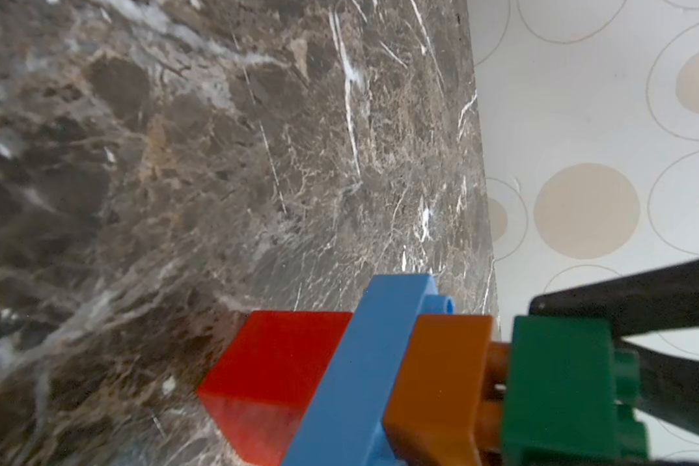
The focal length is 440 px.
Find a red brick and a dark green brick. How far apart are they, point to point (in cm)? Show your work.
Red brick: at (272, 381), depth ≈ 11.6 cm
Dark green brick: at (561, 393), depth ≈ 8.4 cm
Gap in the image plane ≈ 6.0 cm
Depth gap = 11.6 − 8.4 = 3.2 cm
Straight-line distance = √(gap in the image plane² + depth gap²) = √(6.0² + 3.2²) = 6.8 cm
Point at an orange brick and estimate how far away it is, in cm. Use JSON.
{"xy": [444, 393], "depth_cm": 9.3}
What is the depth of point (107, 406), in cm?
10.1
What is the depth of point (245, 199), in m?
0.14
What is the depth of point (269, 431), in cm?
11.8
